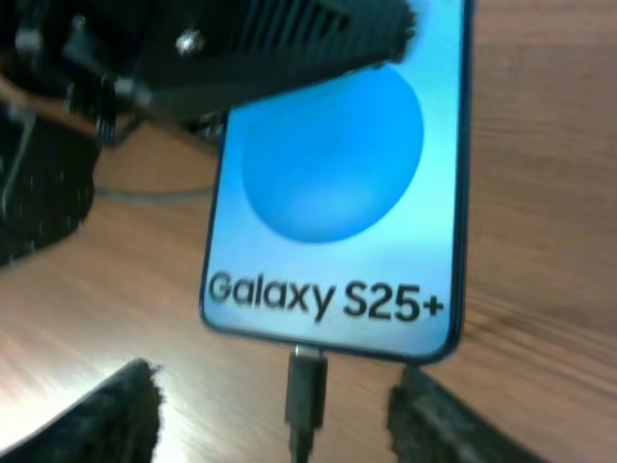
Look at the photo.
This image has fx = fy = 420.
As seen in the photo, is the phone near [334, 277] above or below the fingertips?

above

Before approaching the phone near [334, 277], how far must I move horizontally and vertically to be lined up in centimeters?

right: 1.5, up: 1.4

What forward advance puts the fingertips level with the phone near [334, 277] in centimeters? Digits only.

2.3

